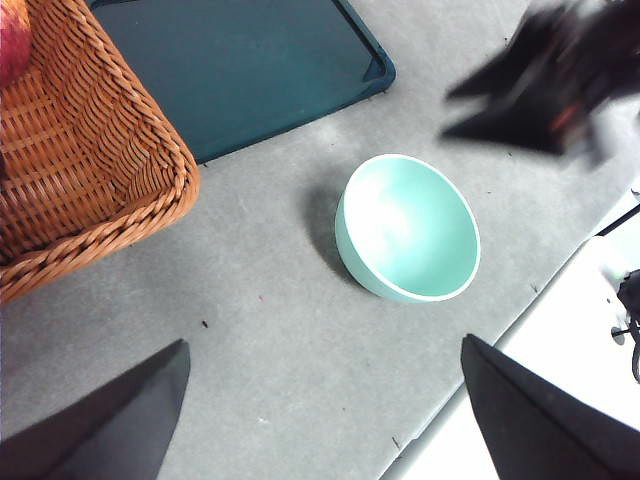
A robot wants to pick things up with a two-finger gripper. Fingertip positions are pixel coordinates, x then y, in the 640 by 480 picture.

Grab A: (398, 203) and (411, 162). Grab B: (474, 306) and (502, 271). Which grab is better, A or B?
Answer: A

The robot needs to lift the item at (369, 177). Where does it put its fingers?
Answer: [[413, 259], [469, 303]]

